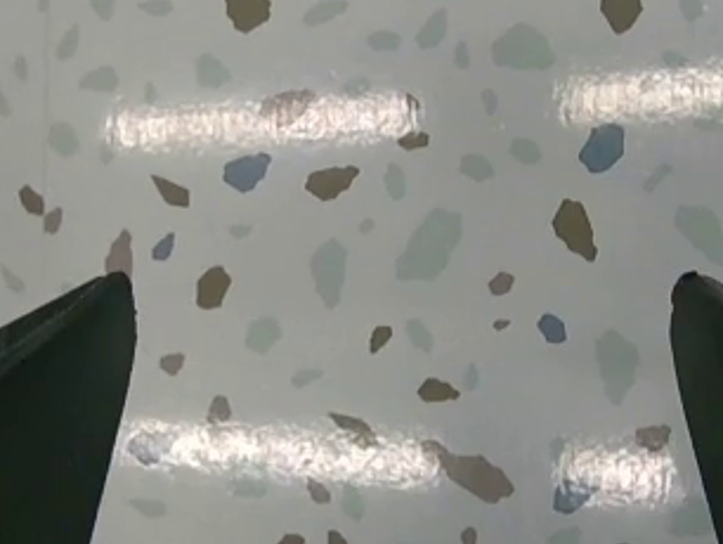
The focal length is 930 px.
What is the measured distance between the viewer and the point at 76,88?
13.61 inches

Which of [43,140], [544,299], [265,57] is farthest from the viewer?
[43,140]

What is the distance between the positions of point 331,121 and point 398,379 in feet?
0.285

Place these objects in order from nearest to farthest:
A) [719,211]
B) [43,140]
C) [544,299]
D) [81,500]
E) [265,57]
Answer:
[81,500]
[719,211]
[544,299]
[265,57]
[43,140]

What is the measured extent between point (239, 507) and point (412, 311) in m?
0.091

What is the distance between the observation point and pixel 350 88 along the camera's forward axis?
11.99 inches

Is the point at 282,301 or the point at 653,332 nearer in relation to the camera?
the point at 653,332

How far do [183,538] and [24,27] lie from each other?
0.649 feet

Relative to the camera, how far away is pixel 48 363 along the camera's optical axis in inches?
4.60

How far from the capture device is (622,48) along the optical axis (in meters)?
0.271

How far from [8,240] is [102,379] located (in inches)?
9.60

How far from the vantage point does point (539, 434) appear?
0.935 ft

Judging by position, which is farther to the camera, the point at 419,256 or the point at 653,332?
the point at 419,256

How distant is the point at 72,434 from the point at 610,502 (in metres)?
0.194

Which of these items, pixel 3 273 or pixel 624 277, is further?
pixel 3 273

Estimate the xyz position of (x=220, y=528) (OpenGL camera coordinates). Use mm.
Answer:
(-47, -86, -327)

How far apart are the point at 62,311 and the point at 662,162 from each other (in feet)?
0.640

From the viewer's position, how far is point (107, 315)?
0.139 meters

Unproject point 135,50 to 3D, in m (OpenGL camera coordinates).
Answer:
(-0.082, 0.080, -0.336)

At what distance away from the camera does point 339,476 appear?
31.0 cm

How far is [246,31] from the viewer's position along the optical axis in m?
0.319

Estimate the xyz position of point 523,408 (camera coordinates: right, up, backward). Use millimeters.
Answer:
(50, -41, -287)

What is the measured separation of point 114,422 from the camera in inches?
5.63
